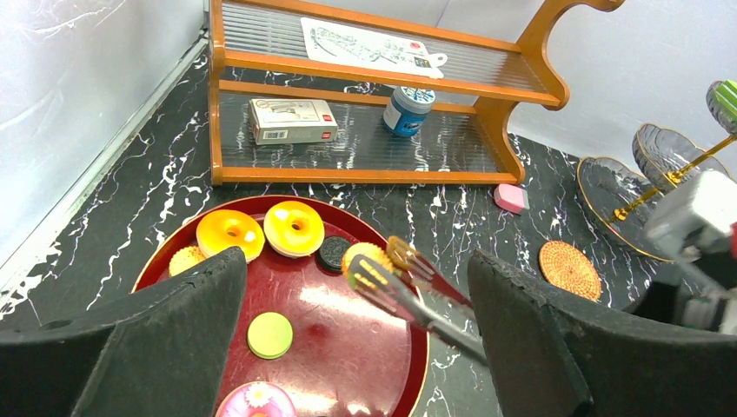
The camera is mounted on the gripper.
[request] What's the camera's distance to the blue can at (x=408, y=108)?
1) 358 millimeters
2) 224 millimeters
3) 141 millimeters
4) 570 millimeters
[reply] 4
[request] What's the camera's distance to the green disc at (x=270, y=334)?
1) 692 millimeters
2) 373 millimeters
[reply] 2
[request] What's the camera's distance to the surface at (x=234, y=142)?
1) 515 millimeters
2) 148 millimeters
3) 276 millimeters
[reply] 1
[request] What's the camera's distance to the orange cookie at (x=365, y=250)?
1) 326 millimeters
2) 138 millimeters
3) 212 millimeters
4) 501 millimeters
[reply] 1
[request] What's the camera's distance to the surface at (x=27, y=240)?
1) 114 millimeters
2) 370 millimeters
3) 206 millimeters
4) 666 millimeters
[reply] 2
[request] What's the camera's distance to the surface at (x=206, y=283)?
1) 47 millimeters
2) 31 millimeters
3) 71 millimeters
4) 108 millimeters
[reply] 4
